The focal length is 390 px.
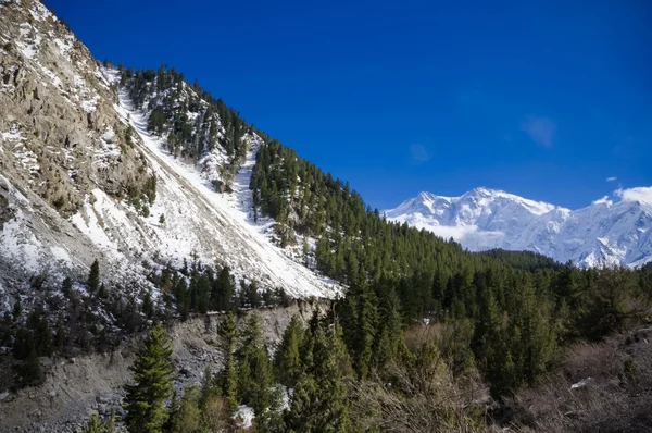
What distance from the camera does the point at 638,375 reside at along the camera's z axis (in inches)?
638

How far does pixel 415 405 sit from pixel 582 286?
241 feet

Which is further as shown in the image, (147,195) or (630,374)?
(147,195)

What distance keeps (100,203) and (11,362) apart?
35.1 metres

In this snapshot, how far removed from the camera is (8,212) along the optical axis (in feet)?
153

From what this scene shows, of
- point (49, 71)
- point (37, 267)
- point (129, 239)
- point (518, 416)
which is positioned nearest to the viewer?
point (518, 416)

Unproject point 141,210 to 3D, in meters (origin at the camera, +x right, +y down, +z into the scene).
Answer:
(-33.52, -1.09, 70.75)

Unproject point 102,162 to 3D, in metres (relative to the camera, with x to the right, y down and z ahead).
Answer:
(-40.17, -9.68, 69.94)

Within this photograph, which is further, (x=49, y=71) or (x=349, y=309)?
(x=49, y=71)

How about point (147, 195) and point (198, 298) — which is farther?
point (147, 195)

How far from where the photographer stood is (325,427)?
65.2 feet

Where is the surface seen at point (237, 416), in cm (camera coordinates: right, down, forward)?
(-784, 1764, 3441)

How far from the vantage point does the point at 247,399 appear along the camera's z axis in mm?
39125

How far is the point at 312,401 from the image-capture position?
20.6m

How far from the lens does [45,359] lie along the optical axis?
36.0m

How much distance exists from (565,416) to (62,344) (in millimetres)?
42649

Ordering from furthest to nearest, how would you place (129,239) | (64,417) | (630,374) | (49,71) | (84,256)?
(49,71), (129,239), (84,256), (64,417), (630,374)

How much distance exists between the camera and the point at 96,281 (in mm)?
47156

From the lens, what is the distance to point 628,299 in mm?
34469

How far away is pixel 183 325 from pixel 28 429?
24444 millimetres

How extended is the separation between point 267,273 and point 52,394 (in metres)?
47.6

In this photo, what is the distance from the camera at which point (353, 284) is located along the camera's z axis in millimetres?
51594

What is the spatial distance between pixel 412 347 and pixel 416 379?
150ft
